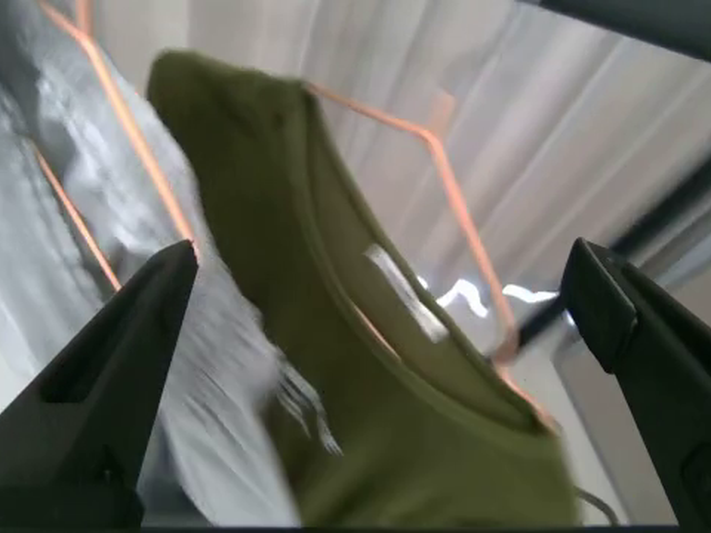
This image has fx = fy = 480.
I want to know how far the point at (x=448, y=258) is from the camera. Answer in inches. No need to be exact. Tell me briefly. Somewhere near 60 inches.
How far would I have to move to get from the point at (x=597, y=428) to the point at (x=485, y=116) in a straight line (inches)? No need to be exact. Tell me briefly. ~40 inches
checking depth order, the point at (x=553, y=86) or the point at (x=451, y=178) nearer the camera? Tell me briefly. That would be the point at (x=553, y=86).
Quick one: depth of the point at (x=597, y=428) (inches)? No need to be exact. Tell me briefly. About 58 inches.
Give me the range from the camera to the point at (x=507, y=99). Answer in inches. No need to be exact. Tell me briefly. Maybe 42 inches.
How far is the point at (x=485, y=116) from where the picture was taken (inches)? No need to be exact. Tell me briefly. Roughly 43 inches.
